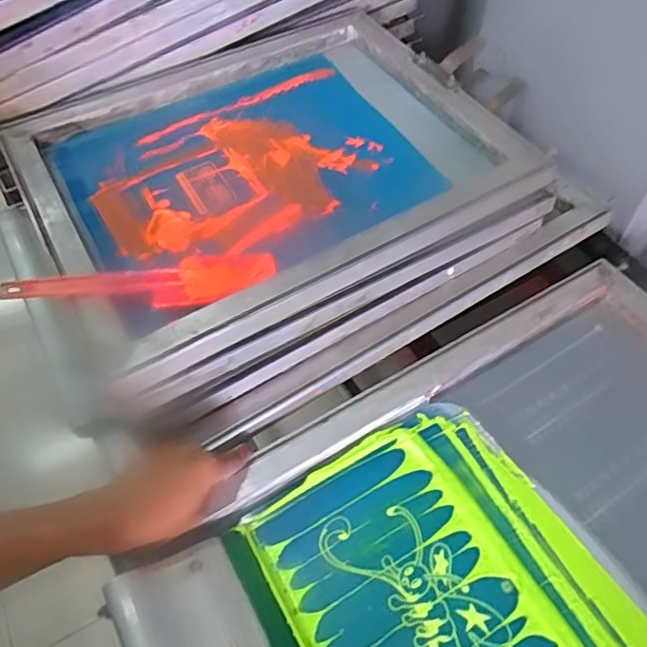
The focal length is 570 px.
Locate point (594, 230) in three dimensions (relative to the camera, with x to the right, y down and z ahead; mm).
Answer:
(348, -119, 707)

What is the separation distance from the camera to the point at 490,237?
0.633 metres

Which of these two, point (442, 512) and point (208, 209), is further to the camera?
point (208, 209)

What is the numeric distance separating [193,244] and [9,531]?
30.1 centimetres

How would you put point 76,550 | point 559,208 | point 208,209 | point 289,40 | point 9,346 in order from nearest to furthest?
1. point 76,550
2. point 208,209
3. point 559,208
4. point 289,40
5. point 9,346

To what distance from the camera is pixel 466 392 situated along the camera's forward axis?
63.9 cm

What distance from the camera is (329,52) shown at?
0.799 meters

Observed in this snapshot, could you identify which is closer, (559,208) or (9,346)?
(559,208)

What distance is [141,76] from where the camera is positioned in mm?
754

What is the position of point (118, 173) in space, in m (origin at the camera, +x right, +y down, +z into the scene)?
(-0.234, -0.174, 0.675)

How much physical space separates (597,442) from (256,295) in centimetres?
39.9

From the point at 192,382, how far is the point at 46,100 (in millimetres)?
428

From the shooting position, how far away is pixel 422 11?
904 millimetres

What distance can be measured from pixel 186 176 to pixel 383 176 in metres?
0.228

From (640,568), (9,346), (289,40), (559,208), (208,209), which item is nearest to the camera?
(640,568)

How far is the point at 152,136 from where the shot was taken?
0.713m

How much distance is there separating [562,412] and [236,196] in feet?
1.450

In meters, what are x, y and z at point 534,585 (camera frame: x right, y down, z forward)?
(0.195, 0.242, 0.521)

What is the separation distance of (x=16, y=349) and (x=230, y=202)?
1275mm

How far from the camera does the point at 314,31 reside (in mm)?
795

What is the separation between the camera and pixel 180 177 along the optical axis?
0.667 m

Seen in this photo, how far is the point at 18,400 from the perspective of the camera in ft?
5.289

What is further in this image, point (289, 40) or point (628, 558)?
point (289, 40)
